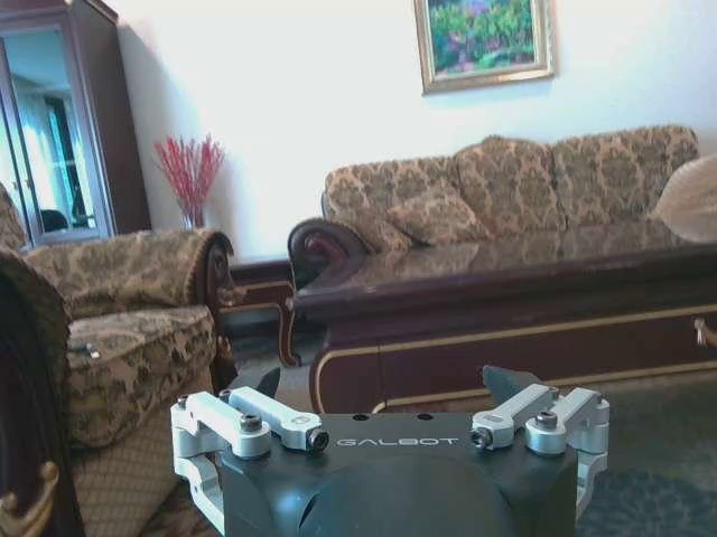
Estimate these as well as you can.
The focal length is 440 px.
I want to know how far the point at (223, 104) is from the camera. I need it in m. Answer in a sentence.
It's roughly 2.72 m from the lens.
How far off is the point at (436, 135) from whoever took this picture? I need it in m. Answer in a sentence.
It's about 2.70 m away.
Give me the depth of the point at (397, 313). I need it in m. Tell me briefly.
Estimated at 0.69 m.
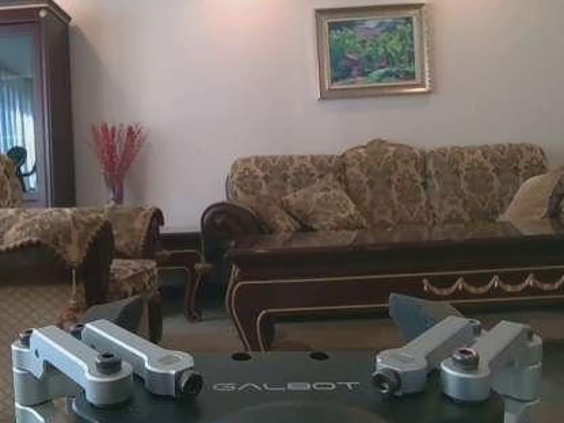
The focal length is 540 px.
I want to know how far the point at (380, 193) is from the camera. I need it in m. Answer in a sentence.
It's roughly 3.50 m from the lens.
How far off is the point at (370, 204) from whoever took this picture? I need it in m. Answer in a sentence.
It's about 3.50 m away.
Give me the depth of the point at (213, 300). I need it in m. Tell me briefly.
Estimated at 3.42 m.
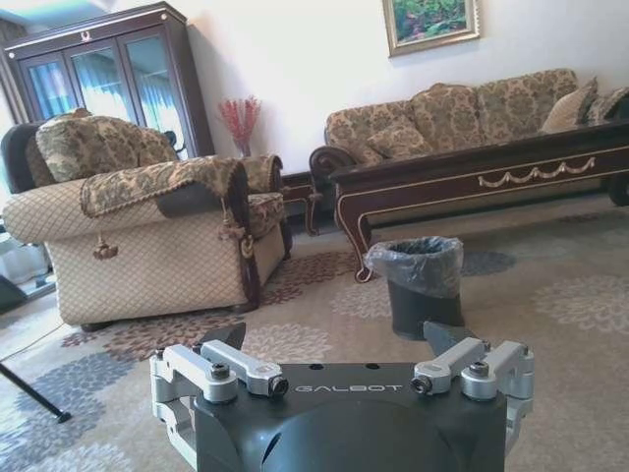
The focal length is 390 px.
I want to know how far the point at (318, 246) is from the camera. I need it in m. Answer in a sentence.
It's roughly 2.69 m from the lens.
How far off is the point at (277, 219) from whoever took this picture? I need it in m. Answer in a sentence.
It's about 2.08 m away.
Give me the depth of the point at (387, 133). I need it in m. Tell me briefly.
Estimated at 3.15 m.
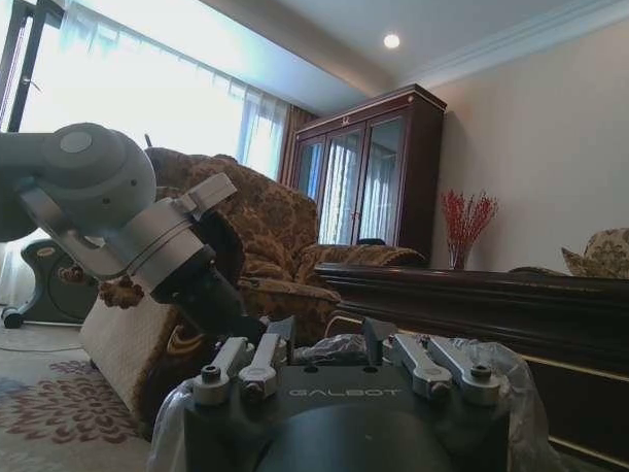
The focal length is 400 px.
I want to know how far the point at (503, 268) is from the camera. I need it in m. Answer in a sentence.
It's roughly 2.68 m from the lens.
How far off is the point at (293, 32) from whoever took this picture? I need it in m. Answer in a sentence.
It's about 3.27 m away.
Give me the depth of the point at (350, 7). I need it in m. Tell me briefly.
Estimated at 2.99 m.
